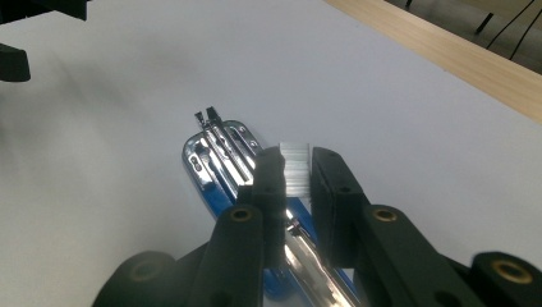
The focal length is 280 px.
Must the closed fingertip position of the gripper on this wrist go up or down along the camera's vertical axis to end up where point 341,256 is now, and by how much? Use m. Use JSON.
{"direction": "down", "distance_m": 0.022}

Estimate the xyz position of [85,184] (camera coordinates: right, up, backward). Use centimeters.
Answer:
(-14.4, -2.5, -21.4)

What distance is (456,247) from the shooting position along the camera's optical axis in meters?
0.177

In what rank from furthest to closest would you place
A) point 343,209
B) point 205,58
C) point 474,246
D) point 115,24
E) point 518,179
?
point 115,24
point 205,58
point 518,179
point 474,246
point 343,209

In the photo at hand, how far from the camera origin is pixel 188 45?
319 mm

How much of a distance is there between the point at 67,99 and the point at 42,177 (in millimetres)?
91

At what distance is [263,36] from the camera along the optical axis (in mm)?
324

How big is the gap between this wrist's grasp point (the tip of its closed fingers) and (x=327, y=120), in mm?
142

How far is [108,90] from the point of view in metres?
0.278

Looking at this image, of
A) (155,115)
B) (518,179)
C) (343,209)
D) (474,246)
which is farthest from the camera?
(155,115)

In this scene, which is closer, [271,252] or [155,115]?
[271,252]

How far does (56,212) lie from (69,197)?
13 millimetres

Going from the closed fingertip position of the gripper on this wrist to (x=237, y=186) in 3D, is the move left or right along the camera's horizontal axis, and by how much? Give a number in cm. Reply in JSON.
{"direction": "left", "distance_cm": 3.0}

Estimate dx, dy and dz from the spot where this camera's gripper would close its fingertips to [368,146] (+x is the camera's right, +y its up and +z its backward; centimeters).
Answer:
(7.1, 1.2, -11.3)

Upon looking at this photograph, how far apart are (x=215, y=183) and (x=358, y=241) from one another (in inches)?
5.36

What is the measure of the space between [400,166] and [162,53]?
0.272 metres

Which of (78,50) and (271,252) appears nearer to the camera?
(271,252)

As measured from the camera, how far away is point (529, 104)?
10.78 inches

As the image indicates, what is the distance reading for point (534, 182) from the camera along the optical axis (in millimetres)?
201

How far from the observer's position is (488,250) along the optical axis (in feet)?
0.576

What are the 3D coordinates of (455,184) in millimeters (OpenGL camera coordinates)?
(136, -23, -203)

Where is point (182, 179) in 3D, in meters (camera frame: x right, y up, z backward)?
(-0.068, -0.020, -0.214)

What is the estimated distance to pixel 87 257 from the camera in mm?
181

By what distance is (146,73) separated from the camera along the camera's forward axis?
0.292 metres

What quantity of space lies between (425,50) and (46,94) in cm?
41.8

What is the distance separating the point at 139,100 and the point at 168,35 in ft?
0.365

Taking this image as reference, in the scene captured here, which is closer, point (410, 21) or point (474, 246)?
point (474, 246)
